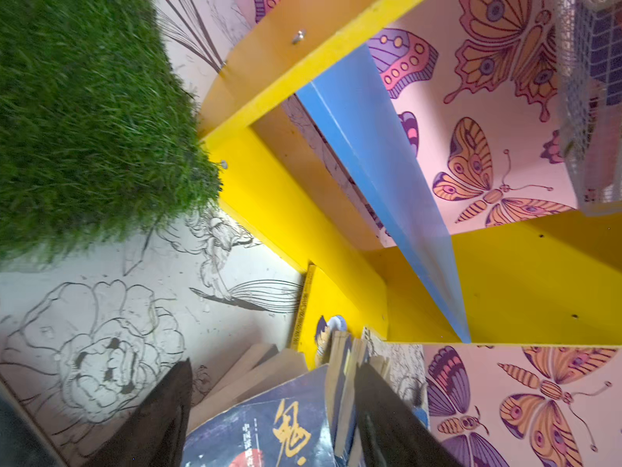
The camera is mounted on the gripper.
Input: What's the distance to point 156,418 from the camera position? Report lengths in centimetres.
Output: 6.3
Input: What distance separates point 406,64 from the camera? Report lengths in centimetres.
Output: 44.9
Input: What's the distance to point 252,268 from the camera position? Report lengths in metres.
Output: 0.280
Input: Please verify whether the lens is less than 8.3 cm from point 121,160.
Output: no
